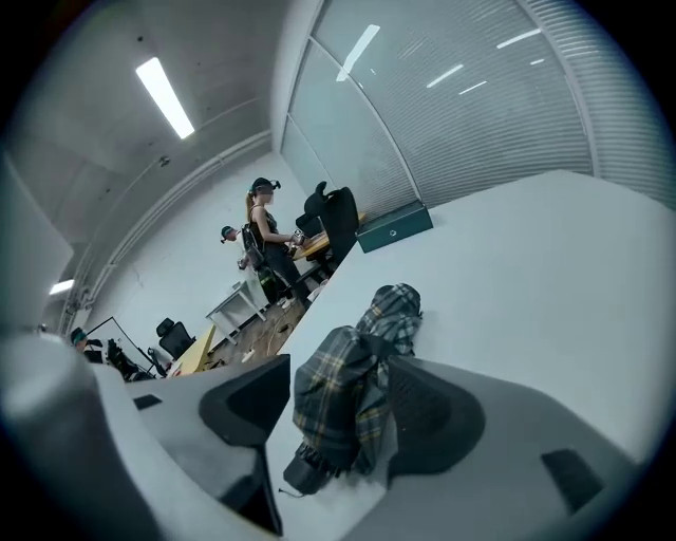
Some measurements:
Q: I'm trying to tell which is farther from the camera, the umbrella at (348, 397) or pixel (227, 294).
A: pixel (227, 294)
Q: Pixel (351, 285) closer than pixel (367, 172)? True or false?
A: True.
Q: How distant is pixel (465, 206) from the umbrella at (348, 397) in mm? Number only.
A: 595
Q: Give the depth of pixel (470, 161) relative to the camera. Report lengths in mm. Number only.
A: 594
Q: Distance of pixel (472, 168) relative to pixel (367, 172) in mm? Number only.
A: 887
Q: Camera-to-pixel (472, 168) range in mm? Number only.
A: 611
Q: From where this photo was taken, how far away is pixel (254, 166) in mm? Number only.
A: 2459
